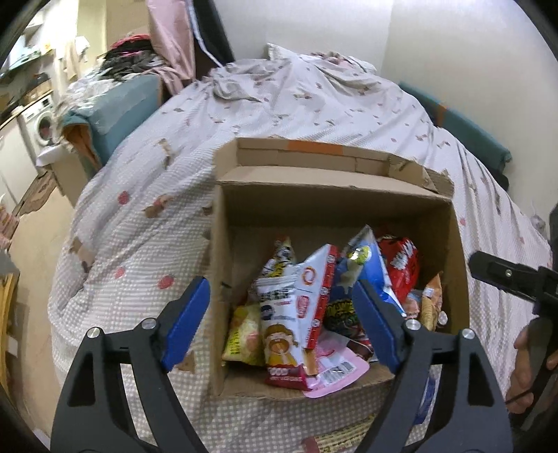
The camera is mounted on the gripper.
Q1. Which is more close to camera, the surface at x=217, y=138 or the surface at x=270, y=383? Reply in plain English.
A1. Looks like the surface at x=270, y=383.

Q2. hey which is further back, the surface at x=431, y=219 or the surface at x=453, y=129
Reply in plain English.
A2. The surface at x=453, y=129 is farther.

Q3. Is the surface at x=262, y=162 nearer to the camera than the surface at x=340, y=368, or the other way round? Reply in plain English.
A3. Pretty sure it's the surface at x=340, y=368.

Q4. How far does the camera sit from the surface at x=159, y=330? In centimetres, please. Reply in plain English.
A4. It's 6.5 centimeters away.

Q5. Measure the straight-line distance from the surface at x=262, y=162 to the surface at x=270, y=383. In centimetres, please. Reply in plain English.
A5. They're about 30.7 centimeters apart.

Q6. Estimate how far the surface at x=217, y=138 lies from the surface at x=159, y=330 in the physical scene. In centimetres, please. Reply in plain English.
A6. ~46.5 centimeters

